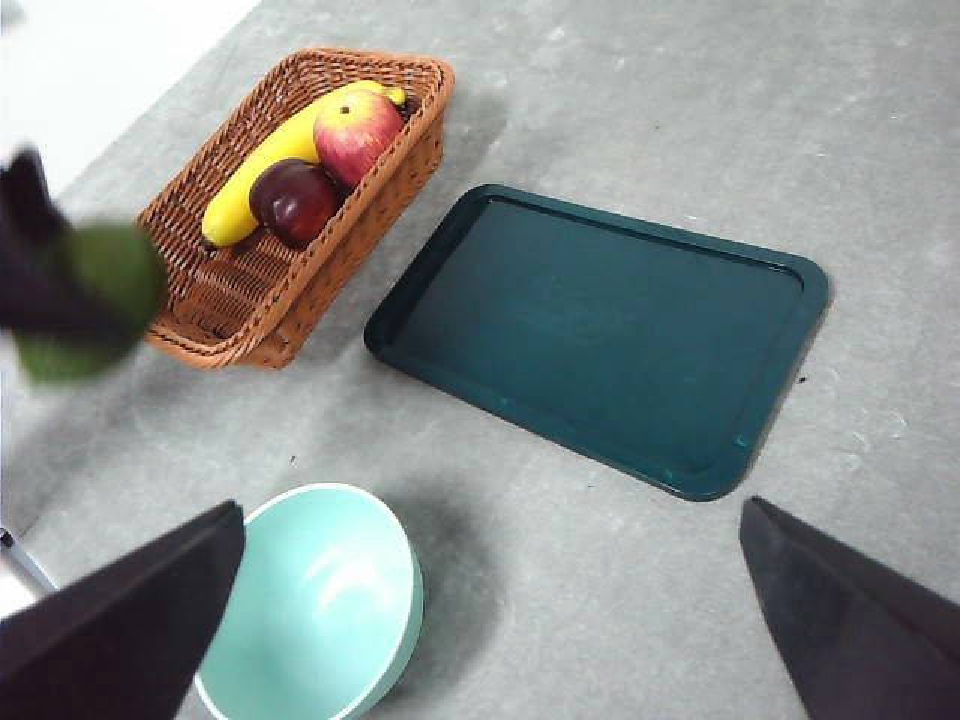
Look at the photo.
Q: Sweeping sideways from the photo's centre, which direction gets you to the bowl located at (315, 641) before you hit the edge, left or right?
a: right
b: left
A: b
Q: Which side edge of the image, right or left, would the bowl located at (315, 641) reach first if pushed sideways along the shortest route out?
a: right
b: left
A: b
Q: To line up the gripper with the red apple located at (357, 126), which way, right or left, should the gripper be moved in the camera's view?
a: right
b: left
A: b
